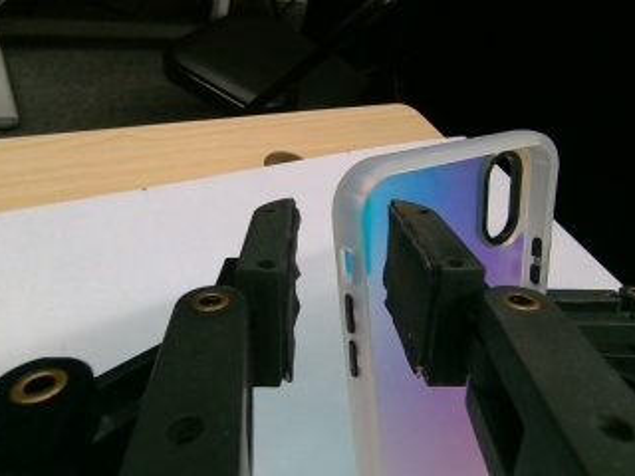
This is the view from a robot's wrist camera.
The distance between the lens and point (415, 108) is 136.6 centimeters.
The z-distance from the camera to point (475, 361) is 7.7 centimeters.
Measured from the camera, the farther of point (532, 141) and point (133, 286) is point (133, 286).
